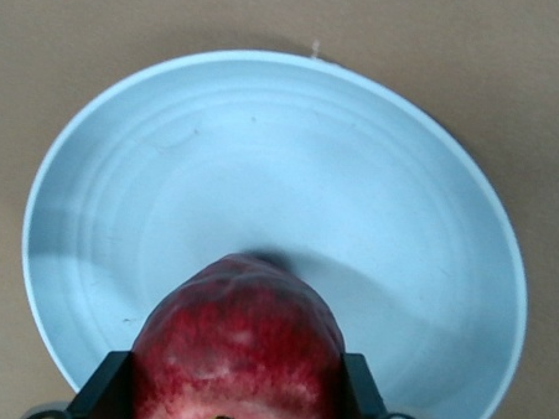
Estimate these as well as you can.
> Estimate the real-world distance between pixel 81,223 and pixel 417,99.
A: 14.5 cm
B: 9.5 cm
A: 14.5 cm
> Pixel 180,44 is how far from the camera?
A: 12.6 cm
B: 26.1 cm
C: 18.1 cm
C: 18.1 cm
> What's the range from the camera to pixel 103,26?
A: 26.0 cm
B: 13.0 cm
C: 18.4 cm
C: 18.4 cm
